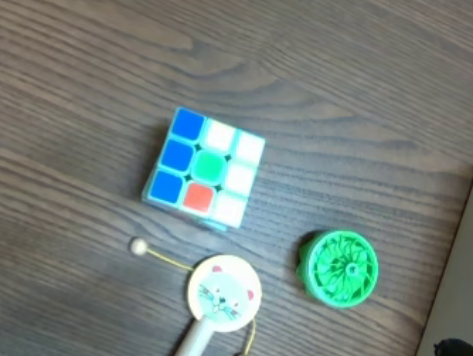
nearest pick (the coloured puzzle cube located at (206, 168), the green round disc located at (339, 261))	the coloured puzzle cube
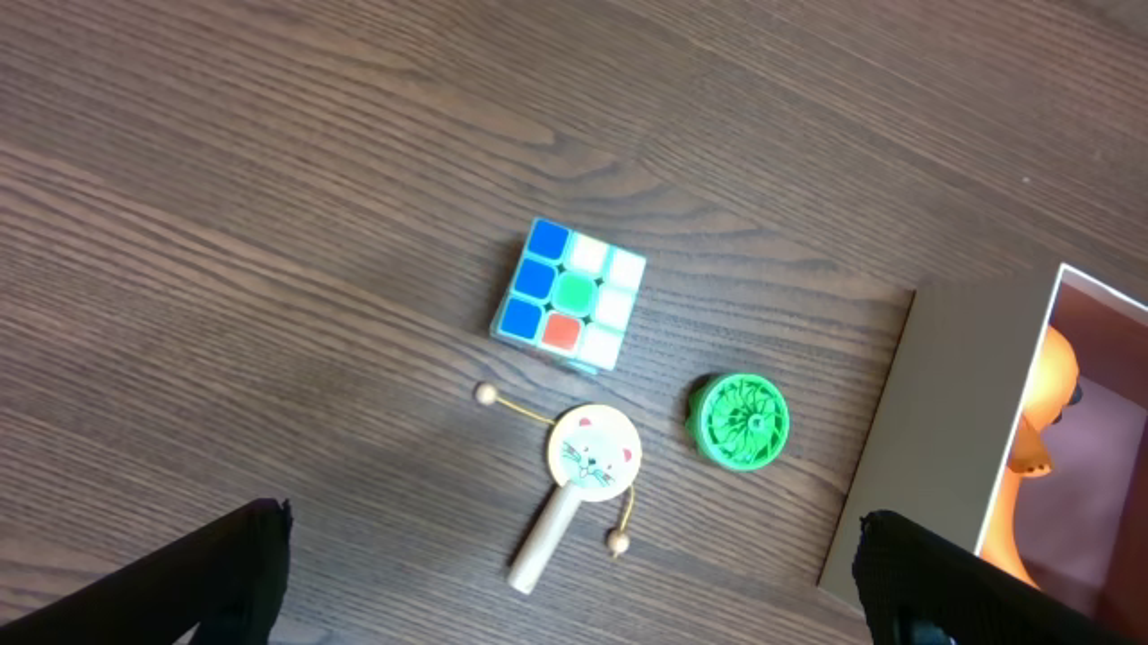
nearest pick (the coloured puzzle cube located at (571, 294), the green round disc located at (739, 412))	the coloured puzzle cube
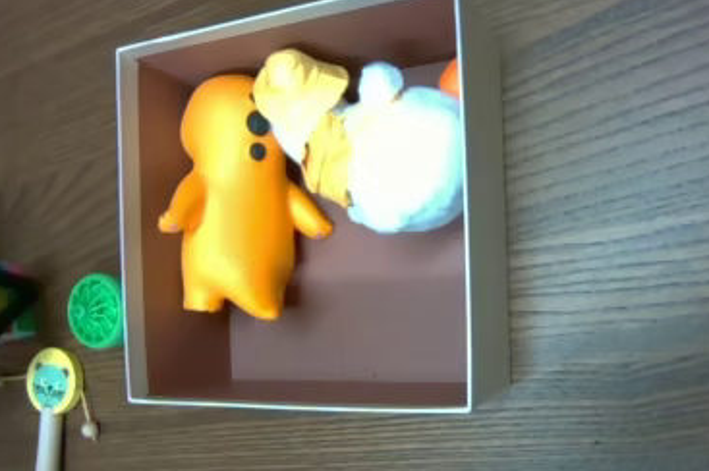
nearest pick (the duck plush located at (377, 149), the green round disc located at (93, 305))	the duck plush
